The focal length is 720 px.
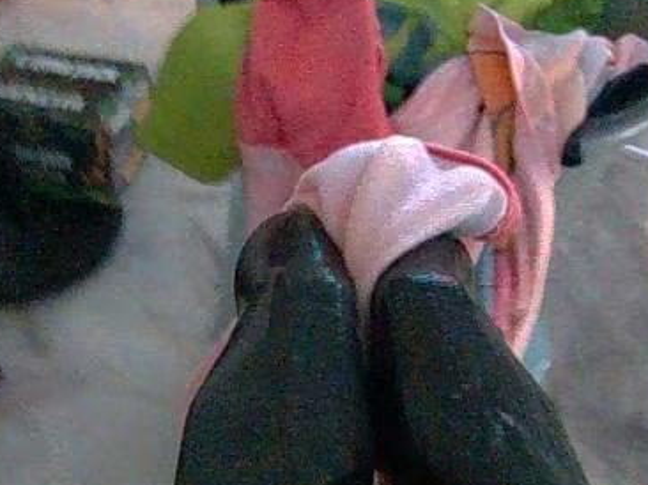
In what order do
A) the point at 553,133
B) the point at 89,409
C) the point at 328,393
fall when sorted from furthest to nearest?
the point at 89,409, the point at 553,133, the point at 328,393

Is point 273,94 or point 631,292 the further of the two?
point 631,292

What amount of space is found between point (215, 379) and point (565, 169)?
353 mm

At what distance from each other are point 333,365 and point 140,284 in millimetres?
934

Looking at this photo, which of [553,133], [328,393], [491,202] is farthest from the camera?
[553,133]

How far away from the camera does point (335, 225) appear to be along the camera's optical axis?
0.084m

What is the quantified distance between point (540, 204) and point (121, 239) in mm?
780

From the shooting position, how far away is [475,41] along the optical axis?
370 mm

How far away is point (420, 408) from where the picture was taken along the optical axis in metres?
0.062

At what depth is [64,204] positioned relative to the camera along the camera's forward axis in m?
1.023

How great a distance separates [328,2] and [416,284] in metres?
0.325

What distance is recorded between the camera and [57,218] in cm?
100.4

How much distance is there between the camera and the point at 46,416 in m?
0.842

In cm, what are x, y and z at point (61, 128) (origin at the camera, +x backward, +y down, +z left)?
(-94.5, -15.4, 35.6)

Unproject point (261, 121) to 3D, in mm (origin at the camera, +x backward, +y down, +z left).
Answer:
(-363, -62, 32)

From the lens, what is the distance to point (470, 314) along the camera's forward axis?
70 mm

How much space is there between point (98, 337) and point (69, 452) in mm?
150

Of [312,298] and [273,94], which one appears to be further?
[273,94]

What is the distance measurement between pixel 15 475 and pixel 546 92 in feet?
2.382

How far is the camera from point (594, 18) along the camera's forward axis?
0.509 meters

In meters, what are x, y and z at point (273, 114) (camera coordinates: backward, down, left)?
(-0.360, -0.065, 0.026)

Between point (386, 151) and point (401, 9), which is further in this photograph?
point (401, 9)

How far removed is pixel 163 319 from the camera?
3.057ft
